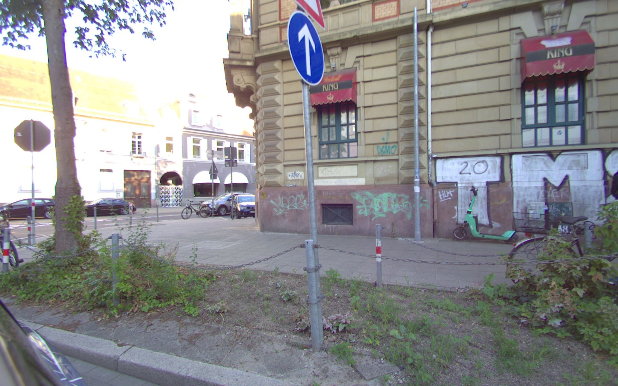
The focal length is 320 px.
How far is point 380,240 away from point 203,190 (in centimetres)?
3759

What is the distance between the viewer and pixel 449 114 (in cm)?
757

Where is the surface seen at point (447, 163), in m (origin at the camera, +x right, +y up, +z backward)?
(3.39, 0.66, -7.60)

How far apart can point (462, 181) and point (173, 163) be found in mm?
31781

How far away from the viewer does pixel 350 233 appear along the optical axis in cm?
834

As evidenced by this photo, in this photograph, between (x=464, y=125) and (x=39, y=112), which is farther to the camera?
(x=39, y=112)

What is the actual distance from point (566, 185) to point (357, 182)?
4.38 metres

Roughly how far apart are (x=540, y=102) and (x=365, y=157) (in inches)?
154

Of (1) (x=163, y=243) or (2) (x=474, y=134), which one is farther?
(1) (x=163, y=243)

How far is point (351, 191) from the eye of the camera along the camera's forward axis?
27.3 ft

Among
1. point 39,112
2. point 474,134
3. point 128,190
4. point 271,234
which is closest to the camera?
point 474,134

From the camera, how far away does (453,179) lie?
756cm

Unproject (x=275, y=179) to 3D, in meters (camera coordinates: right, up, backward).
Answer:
(-0.84, 0.34, -9.19)

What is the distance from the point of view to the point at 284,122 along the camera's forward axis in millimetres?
9296

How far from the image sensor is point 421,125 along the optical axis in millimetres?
7655

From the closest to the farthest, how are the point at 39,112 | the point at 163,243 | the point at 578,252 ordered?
the point at 578,252
the point at 163,243
the point at 39,112

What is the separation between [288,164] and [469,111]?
4744mm

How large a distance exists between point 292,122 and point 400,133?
306cm

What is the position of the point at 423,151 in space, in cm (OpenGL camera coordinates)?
(287, 95, -770)

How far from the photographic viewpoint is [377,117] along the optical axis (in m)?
8.28

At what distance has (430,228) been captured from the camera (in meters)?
7.58

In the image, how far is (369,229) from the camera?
8123 millimetres

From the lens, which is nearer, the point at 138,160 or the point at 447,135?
the point at 447,135
